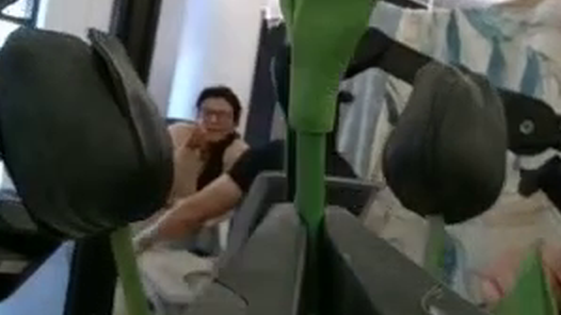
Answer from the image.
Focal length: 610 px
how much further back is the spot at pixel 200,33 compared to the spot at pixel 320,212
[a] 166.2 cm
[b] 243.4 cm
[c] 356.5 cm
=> [c] 356.5 cm
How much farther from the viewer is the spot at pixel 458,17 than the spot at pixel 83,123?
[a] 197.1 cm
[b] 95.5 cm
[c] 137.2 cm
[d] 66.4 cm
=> [a] 197.1 cm
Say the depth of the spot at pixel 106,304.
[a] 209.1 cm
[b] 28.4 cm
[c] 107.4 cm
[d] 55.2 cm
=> [d] 55.2 cm
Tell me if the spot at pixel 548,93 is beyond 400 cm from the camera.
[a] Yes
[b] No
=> [b] No
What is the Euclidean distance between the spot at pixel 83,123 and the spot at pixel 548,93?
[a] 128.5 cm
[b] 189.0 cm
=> [b] 189.0 cm
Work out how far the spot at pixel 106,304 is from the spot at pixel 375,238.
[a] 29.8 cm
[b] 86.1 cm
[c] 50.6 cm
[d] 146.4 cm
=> [c] 50.6 cm
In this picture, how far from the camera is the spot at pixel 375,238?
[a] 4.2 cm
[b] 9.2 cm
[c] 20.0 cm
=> [b] 9.2 cm
